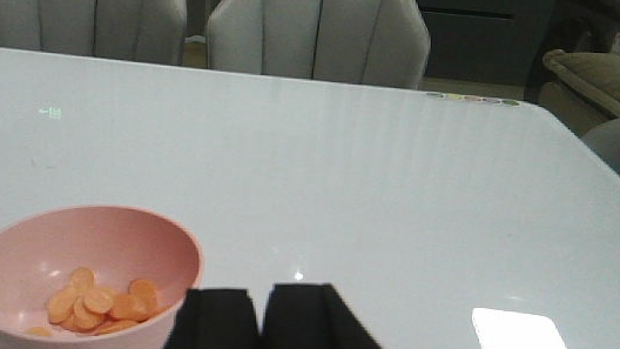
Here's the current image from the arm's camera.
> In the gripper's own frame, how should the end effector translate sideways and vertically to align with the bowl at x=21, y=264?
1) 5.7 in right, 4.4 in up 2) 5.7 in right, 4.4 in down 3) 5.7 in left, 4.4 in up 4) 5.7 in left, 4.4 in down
4
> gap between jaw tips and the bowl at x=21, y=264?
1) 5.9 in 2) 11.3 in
2
